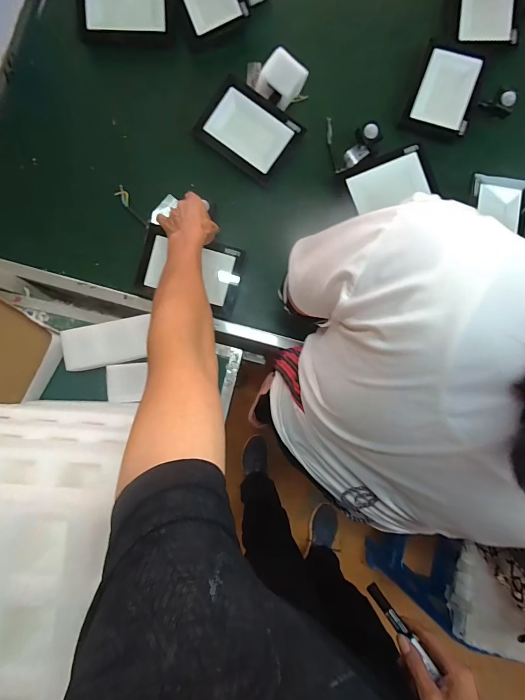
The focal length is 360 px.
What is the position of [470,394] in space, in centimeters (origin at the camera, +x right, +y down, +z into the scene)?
(16.1, 3.4, 28.2)

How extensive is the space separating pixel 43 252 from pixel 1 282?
94mm

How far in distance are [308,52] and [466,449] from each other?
2.637ft

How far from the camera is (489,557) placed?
0.877 meters

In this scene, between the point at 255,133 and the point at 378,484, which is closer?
the point at 378,484

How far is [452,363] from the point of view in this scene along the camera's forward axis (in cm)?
27.4

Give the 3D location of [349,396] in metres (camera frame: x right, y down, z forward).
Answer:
(0.092, 0.049, 0.384)

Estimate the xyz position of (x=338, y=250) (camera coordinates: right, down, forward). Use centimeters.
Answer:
(7.5, -9.8, 35.9)

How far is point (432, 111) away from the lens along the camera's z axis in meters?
0.722

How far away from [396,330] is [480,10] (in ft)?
2.860

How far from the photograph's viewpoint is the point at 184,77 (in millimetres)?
728

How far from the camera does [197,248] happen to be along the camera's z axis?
0.490 meters

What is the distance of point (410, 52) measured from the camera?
724 millimetres

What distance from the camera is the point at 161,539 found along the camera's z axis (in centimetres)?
21.0

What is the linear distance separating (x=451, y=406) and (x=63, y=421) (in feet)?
1.520

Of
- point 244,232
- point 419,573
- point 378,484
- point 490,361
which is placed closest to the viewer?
point 490,361

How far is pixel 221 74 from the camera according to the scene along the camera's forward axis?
729 millimetres

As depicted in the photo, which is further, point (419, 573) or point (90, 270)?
point (419, 573)

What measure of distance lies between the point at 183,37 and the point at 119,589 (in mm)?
925

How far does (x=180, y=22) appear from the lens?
72.1 cm

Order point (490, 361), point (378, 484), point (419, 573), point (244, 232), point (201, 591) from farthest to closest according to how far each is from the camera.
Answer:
point (419, 573)
point (244, 232)
point (378, 484)
point (490, 361)
point (201, 591)

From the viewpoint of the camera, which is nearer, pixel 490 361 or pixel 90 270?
pixel 490 361
